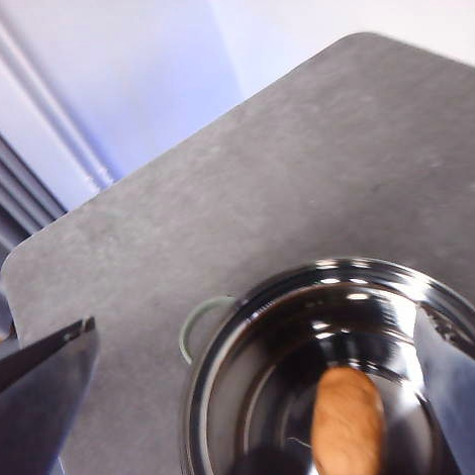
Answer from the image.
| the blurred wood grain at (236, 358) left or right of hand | not visible |
